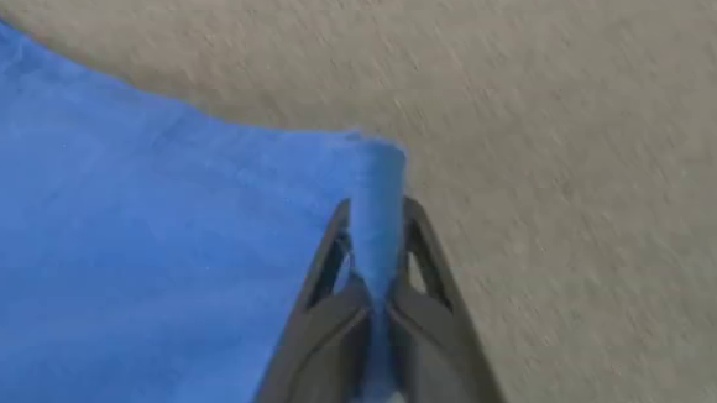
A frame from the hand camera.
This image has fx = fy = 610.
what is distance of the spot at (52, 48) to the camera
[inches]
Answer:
I'd estimate 10.4 in.
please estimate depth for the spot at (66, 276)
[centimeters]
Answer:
22.3 cm, roughly.
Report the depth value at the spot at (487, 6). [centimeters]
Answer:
I'd estimate 24.2 cm.
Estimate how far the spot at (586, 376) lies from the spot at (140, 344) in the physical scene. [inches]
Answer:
Best guess: 5.9 in.
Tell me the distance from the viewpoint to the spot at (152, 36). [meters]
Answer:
I'd estimate 0.259 m.
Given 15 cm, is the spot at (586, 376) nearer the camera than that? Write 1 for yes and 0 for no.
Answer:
0
